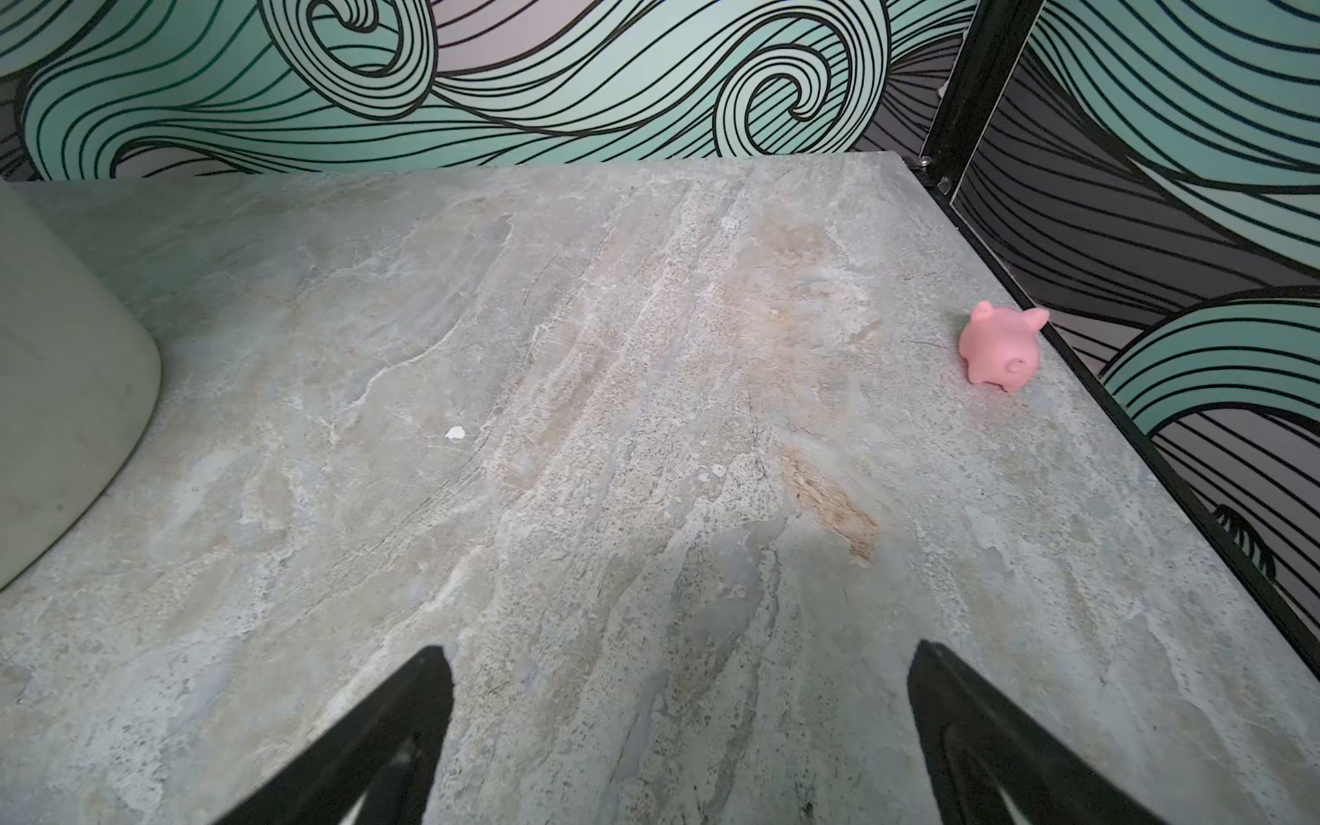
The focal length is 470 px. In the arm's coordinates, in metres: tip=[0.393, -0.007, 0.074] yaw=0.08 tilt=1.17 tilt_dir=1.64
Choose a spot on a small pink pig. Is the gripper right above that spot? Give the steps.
Small pink pig: pixel (1001, 349)
Going straight down, the gripper lands at: (666, 728)
Offset right in the image ≈ 0.159 m
Offset up in the image ≈ 0.141 m
Image right, in the arm's axes = (cos(yaw), sin(yaw)) = (cos(0.08), sin(0.08)) = (0.997, 0.080)
Image up, in the arm's axes = (-sin(yaw), cos(yaw)) = (-0.080, 0.997)
Move = offset right · image right + offset up · image up = 0.159 · (0.997, 0.080) + 0.141 · (-0.080, 0.997) = (0.147, 0.153) m
Target = tip + move = (0.393, -0.007) + (0.147, 0.153) = (0.540, 0.146) m
Distance to move = √(0.147² + 0.153²) = 0.212 m
Lined up (within 0.02 m)? 0.212 ≥ 0.02, so no
